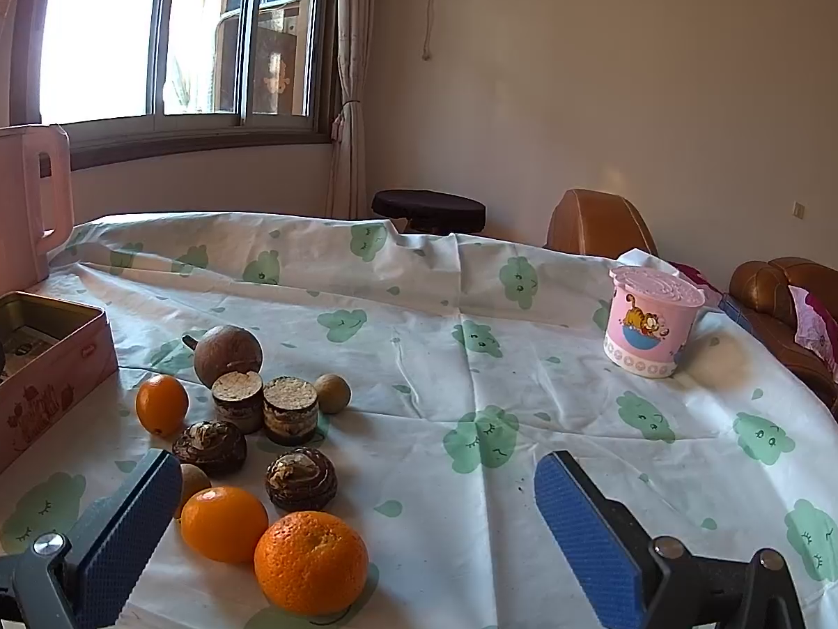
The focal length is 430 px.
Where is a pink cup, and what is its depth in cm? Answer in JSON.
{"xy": [655, 307], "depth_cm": 31.3}
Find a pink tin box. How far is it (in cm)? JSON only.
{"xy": [59, 351], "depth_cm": 23.7}
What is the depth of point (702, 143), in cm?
163.9
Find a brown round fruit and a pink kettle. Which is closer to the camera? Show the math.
Brown round fruit: pixel (230, 348), depth ~ 26.7 cm
Pink kettle: pixel (5, 240), depth ~ 39.6 cm
Compare the depths: 26.7 < 39.6
Closer: brown round fruit
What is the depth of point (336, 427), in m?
0.265
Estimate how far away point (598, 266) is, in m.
0.455
